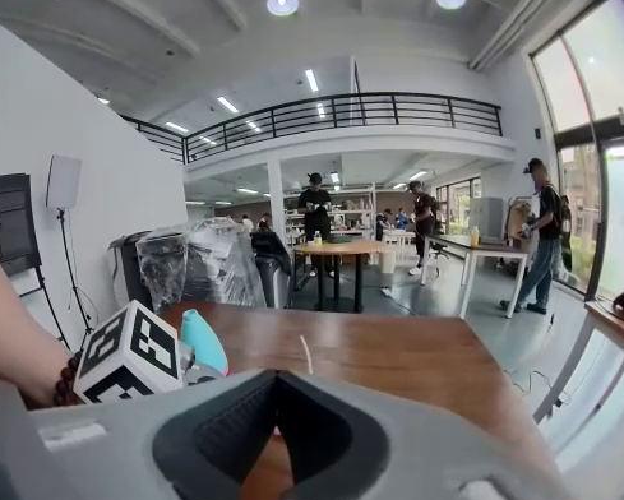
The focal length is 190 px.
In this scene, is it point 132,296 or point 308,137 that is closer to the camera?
point 132,296

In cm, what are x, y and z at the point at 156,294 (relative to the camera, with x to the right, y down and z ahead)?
(-82.3, 21.9, 80.6)

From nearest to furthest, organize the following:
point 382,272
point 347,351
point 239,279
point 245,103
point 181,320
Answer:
point 347,351 → point 181,320 → point 239,279 → point 382,272 → point 245,103

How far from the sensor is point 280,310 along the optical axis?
1.919 feet

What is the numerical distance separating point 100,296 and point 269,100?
583.7 centimetres

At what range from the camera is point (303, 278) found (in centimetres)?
264.7

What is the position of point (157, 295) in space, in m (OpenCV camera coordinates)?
(-0.814, 0.226, 0.805)

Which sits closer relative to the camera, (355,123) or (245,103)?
(355,123)

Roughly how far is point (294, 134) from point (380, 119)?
1779 mm

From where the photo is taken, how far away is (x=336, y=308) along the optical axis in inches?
82.44

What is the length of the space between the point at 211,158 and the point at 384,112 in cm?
381.0

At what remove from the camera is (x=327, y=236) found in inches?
90.00

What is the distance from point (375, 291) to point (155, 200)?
10.207ft

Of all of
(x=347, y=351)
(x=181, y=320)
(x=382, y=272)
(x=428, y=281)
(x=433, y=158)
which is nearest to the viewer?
(x=347, y=351)

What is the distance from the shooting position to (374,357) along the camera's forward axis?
370 mm

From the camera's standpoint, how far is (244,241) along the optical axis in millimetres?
1191

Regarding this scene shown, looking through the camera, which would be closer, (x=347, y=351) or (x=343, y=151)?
(x=347, y=351)

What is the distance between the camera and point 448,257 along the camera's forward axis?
479.2cm

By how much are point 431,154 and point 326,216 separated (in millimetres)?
3320

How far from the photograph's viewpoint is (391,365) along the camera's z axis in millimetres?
344

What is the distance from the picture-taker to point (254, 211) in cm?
561.3

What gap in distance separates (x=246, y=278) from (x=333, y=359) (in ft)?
2.997

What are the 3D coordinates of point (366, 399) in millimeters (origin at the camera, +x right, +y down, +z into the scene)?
(24, 58, 63)
